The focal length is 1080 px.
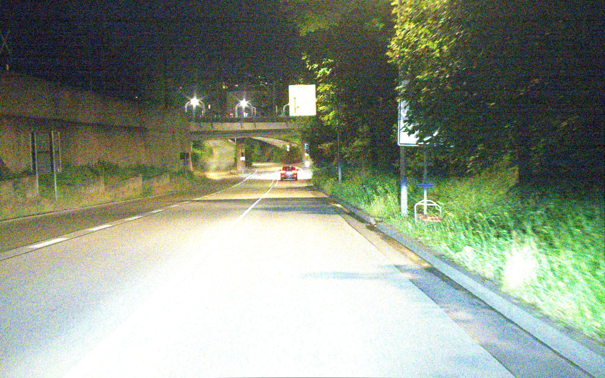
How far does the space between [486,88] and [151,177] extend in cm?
5454

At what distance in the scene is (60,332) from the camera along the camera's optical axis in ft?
33.2

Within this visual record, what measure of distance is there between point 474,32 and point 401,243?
6.56m

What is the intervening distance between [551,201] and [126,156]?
5778cm

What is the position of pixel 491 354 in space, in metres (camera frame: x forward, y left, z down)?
(8.97, -1.59, 1.40)

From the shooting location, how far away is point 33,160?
160ft

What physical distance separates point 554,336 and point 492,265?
12.9 feet

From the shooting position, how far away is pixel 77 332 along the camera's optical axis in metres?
10.2

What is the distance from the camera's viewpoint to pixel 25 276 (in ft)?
50.9

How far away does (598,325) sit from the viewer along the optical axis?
344 inches

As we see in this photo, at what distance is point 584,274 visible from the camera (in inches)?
395

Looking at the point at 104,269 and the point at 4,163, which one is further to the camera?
the point at 4,163

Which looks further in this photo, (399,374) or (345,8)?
(345,8)

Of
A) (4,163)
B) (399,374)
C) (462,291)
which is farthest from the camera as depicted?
(4,163)

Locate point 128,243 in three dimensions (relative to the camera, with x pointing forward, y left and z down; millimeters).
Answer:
(22073, 3528, 1196)

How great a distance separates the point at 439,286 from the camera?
1412 cm

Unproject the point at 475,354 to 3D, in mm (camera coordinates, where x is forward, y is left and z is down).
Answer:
(9037, -1463, 1409)

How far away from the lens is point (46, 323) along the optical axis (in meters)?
10.9

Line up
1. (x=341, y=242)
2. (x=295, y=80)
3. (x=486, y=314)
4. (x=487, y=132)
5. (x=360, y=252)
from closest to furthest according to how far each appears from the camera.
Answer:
(x=486, y=314), (x=487, y=132), (x=360, y=252), (x=341, y=242), (x=295, y=80)

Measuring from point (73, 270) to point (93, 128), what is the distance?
4801 cm

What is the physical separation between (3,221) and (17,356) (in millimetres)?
23866

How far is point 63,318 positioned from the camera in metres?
11.2

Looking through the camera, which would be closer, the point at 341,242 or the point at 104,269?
the point at 104,269
